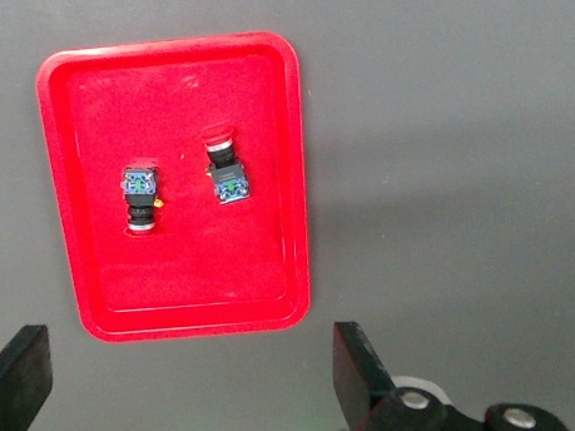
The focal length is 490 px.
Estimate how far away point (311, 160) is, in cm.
53.7
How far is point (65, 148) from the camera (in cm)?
51.4
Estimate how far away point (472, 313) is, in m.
0.59
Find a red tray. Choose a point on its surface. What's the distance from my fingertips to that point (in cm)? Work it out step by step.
Where the fingertips would meet: at (193, 355), depth: about 16.4 cm
Red tray: at (218, 267), depth: about 56.9 cm
Ahead = object depth - fingertip depth = 56.9 - 16.4 = 40.5 cm
Right of the fingertips: about 0.4 cm
Down from the fingertips: about 5.0 cm
Straight-line distance = sqrt(ahead^2 + right^2 + down^2) = sqrt(40.5^2 + 0.4^2 + 5.0^2) = 40.8 cm
